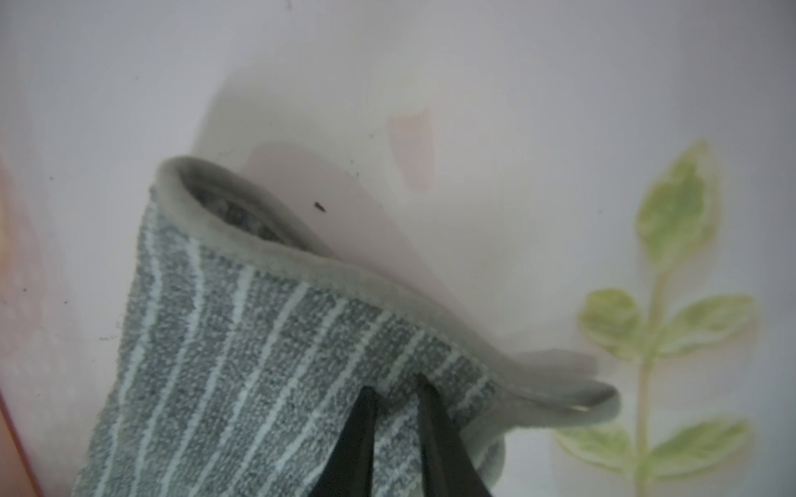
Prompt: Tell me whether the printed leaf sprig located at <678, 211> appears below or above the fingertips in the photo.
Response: above

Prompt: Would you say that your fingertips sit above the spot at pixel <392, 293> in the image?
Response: no

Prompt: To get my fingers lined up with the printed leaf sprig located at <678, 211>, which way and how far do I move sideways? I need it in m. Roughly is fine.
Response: right by 0.07

